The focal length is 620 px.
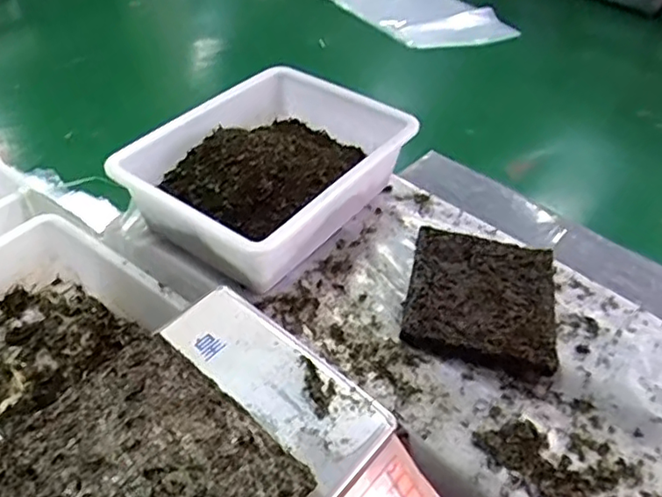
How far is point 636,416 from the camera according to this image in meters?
0.691

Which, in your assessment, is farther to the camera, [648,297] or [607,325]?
[648,297]

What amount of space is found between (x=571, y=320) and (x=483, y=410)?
0.181 m

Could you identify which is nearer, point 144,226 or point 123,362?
point 123,362

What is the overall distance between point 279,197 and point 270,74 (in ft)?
0.866

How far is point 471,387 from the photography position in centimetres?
70.3

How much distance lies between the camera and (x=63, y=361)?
2.787 ft

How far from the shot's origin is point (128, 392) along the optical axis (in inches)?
20.18

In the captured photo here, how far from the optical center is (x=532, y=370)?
2.338ft

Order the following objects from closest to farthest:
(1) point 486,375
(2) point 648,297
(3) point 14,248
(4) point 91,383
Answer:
(4) point 91,383
(1) point 486,375
(3) point 14,248
(2) point 648,297

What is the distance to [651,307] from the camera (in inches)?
56.28

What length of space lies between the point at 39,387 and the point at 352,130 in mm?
575

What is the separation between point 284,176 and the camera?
32.06 inches

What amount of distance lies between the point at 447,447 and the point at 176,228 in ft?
1.380

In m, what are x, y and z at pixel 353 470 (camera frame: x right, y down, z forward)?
(0.019, 0.186, 0.520)

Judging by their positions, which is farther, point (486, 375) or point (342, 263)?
point (342, 263)

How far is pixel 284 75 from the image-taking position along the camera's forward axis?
96.7 cm

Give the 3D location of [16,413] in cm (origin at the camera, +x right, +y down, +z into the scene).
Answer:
(-40.7, 21.2, 79.4)

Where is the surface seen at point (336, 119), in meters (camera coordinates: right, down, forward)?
(0.008, -0.200, 0.961)

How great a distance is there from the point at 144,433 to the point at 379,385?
292mm

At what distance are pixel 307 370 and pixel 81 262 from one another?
19.10 inches

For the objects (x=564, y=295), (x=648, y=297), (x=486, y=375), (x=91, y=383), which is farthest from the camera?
(x=648, y=297)

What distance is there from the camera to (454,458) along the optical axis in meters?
0.649
